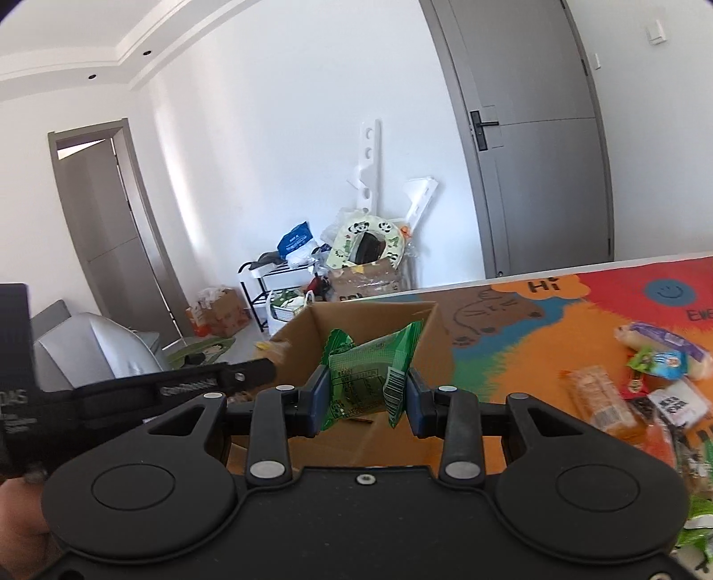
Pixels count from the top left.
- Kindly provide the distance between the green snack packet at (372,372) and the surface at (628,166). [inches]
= 71.9
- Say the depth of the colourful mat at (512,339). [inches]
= 15.4
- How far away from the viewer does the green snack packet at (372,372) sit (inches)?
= 5.3
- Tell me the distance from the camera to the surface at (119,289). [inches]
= 84.8
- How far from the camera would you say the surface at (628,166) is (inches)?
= 47.1
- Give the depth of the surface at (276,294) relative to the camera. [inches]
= 80.4
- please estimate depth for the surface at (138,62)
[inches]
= 66.0
